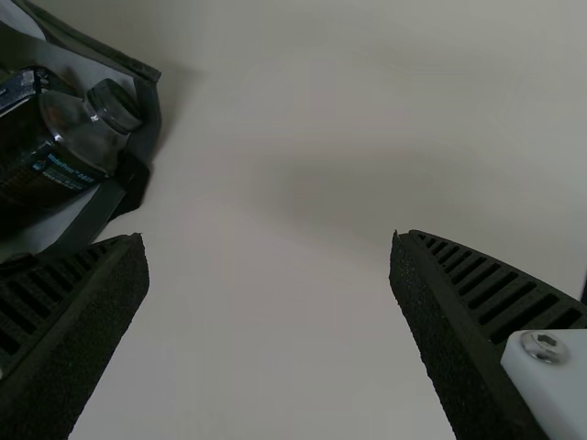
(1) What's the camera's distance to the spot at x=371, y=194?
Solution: 24.0 cm
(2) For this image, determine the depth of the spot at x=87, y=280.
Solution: 8.8 cm
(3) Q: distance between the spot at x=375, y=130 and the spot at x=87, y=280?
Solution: 21.2 cm
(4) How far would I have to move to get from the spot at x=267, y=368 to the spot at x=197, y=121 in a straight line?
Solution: 19.9 cm
